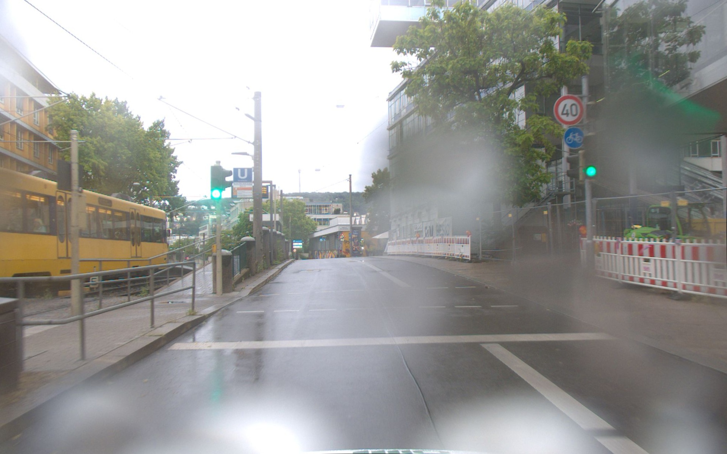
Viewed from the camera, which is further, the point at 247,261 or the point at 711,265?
the point at 247,261

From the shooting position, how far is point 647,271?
13.1 meters

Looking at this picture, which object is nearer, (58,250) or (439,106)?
(58,250)

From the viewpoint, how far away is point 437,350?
7.64 m

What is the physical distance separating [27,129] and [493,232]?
5010 cm

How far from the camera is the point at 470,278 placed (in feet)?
58.1

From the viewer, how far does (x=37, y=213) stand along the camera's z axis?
62.9 ft

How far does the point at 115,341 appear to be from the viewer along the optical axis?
7.88m

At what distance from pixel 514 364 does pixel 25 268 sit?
1568cm

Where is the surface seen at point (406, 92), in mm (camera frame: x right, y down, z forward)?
(1706, -5706, 27958)

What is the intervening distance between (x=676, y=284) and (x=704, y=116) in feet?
25.2

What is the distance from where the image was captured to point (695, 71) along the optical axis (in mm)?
14645

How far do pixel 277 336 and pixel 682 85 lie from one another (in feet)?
40.8

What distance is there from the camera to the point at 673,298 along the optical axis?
11720 mm

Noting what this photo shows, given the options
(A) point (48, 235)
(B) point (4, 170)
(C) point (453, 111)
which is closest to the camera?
(B) point (4, 170)

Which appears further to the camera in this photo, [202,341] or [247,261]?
[247,261]

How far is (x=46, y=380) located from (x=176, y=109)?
1888 cm

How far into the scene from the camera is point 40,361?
6.72m

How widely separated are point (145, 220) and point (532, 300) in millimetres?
21848

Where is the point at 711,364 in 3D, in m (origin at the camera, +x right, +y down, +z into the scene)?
(3.74, 1.47, 6.67)

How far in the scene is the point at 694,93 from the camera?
48.6ft

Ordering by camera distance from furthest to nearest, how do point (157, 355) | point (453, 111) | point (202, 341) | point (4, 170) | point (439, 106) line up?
point (439, 106) > point (453, 111) > point (4, 170) > point (202, 341) > point (157, 355)

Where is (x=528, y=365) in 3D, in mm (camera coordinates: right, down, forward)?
(1771, 1512, 6809)
